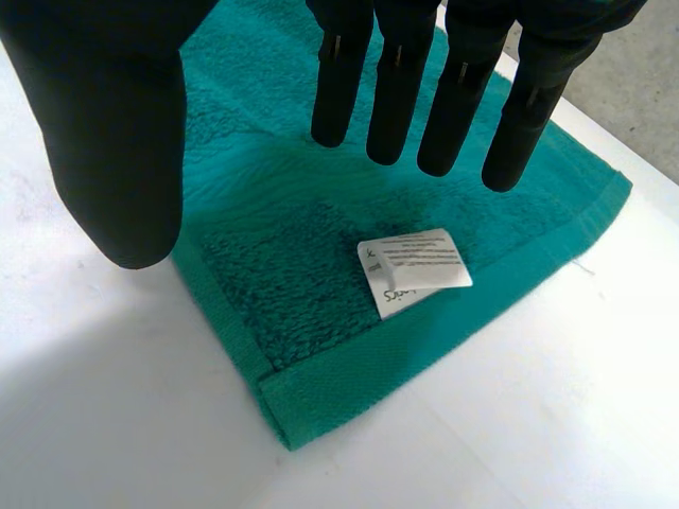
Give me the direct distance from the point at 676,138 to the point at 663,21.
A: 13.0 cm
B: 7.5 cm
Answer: A: 13.0 cm
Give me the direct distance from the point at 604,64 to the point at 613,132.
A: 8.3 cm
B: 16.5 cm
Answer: A: 8.3 cm
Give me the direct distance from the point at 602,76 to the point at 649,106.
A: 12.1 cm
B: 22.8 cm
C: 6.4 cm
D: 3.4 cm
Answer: C: 6.4 cm
